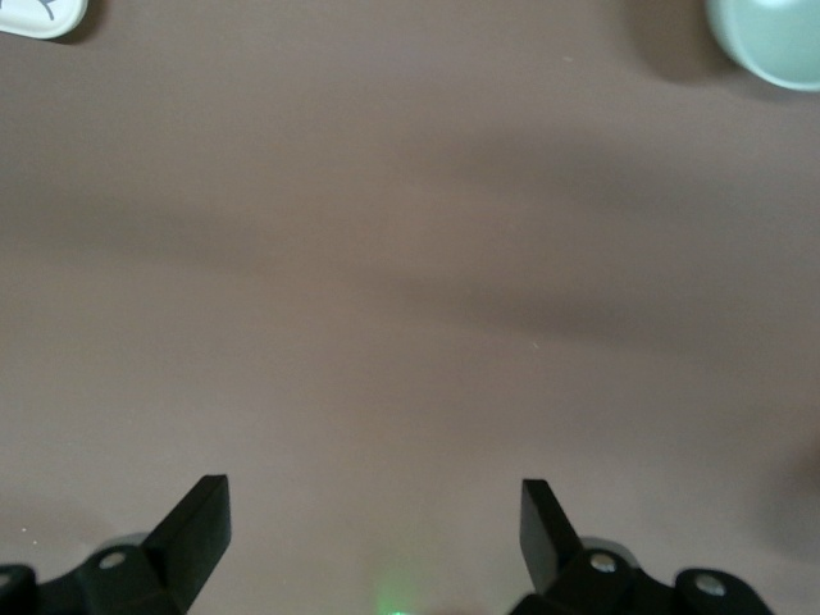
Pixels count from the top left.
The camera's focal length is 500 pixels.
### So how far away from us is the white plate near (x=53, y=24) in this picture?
Somewhere near 30 centimeters.

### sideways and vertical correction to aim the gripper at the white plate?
20 centimeters to the left and 21 centimeters up, roughly.

